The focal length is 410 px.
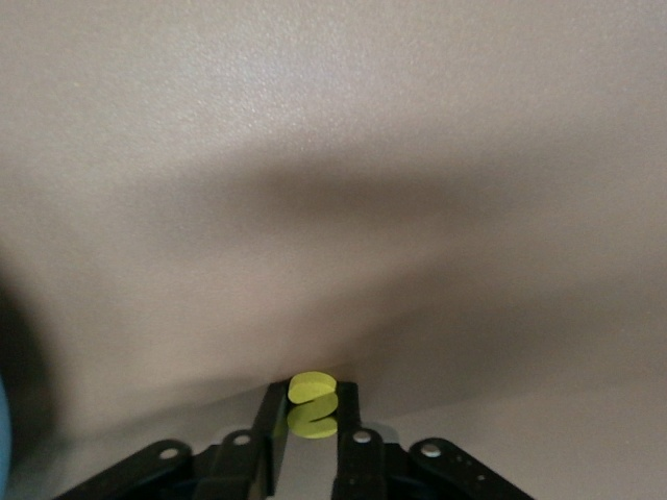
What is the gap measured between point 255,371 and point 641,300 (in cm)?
14.7

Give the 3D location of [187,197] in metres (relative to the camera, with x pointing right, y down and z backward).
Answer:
(-0.050, -0.019, -0.135)

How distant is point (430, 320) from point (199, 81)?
0.371 feet

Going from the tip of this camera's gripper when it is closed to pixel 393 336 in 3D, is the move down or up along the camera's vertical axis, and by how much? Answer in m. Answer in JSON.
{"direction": "up", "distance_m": 0.031}

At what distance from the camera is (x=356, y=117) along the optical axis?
0.428 ft

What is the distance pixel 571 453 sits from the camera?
0.167 metres

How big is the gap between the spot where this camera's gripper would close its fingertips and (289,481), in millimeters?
33

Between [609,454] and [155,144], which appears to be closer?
[155,144]

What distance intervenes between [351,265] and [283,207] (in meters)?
0.031

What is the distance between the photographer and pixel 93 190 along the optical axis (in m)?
0.134

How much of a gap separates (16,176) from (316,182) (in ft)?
0.324

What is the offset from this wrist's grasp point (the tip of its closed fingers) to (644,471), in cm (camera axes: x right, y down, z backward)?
(14.0, 3.0, -0.6)

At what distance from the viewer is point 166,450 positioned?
0.355ft

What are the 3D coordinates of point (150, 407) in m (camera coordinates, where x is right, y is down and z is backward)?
(-0.072, 0.059, -0.155)

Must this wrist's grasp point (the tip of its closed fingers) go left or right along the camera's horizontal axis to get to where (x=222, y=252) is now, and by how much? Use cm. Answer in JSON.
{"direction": "left", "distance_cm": 2.9}

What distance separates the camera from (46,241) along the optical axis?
13.7cm

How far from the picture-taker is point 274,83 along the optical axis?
0.417ft

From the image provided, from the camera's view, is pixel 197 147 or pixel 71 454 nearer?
pixel 197 147

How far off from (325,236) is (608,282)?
0.346 ft

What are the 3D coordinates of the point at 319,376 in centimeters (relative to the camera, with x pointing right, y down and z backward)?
(-0.7, 4.6, -15.2)

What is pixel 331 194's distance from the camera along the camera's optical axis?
0.137 metres

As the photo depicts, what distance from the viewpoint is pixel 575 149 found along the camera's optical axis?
0.443ft

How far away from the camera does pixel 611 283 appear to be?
14.8 cm

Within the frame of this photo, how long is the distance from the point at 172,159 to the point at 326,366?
3.60 inches
